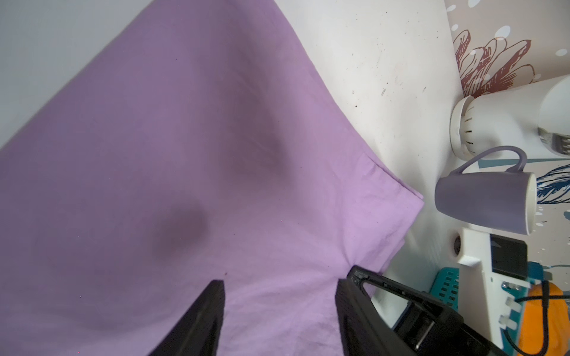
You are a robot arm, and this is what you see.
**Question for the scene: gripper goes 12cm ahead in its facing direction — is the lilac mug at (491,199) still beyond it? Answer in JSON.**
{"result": true}

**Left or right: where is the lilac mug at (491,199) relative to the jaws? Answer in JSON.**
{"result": "right"}

